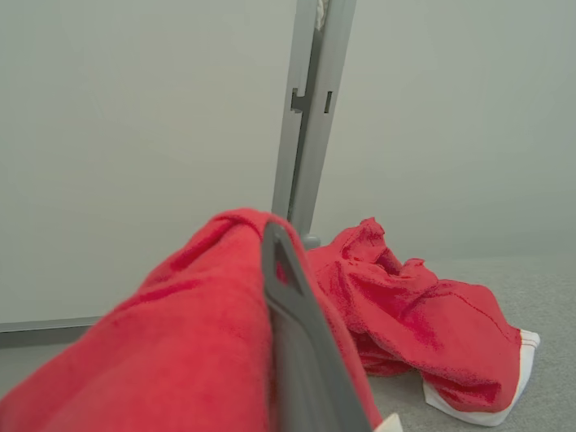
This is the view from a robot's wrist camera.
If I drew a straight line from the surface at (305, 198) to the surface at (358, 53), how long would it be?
9.9in.
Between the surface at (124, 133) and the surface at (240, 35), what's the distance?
8.6in.
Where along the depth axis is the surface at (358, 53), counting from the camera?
24.1in.
